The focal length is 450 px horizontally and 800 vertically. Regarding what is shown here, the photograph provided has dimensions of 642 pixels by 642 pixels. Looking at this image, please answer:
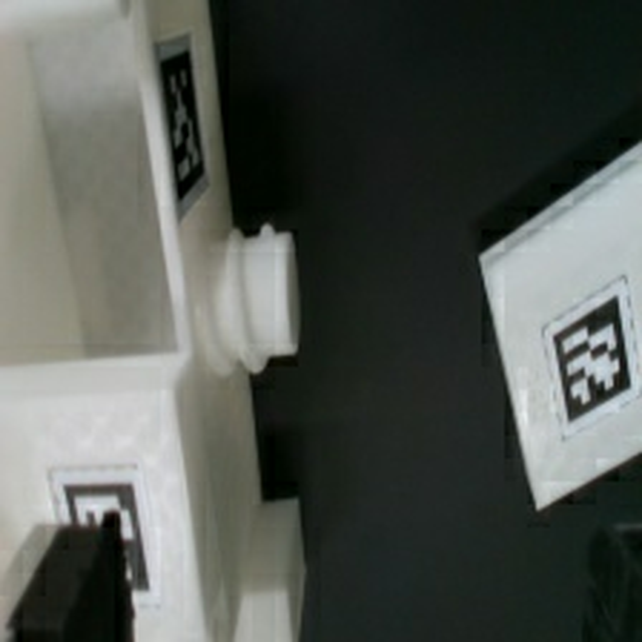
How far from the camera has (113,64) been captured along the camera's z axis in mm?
149

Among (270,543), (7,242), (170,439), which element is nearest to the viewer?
(170,439)

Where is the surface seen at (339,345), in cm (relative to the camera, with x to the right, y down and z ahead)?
(0.5, 0.6, 16.8)

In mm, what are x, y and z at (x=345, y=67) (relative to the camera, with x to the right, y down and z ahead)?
(6, -45, 147)

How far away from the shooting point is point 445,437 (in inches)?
6.78

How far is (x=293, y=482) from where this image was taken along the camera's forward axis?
0.598ft

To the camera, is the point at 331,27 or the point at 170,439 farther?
the point at 331,27

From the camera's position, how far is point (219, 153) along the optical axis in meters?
0.149

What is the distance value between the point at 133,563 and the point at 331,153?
0.302ft

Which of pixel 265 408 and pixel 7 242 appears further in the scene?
pixel 265 408

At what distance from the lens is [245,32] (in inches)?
5.77

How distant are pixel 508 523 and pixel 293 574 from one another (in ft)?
0.278

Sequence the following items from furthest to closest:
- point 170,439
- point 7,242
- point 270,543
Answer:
point 270,543, point 7,242, point 170,439

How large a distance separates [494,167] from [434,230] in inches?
0.87

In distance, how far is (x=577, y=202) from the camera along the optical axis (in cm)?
14.1

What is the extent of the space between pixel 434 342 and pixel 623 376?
0.060m

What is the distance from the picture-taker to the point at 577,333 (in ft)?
0.479

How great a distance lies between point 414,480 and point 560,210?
0.076 meters

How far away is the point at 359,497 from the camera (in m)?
0.181

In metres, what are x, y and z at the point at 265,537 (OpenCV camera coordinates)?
(-0.023, 0.047, 0.172)

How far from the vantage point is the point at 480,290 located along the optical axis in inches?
6.25

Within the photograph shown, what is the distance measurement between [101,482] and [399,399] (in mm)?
101

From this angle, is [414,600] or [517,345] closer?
[517,345]
